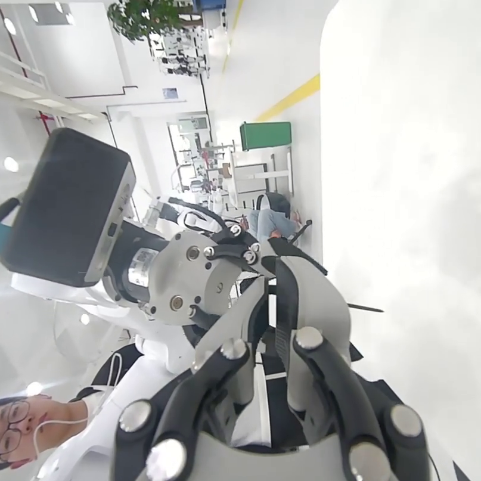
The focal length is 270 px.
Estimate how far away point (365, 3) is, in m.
0.34
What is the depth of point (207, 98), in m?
5.75
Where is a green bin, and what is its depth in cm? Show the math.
Pixel: (256, 134)
Opposite edges: (241, 136), (291, 135)
Span in pixels = √((291 − 241)² + (136 − 135)²) = 50 px
Physical span ≈ 48.4 cm
Depth = focal length × physical span ÷ span in pixels = 270 × 48.4 ÷ 50 = 261.4 cm
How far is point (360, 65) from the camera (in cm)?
37.9
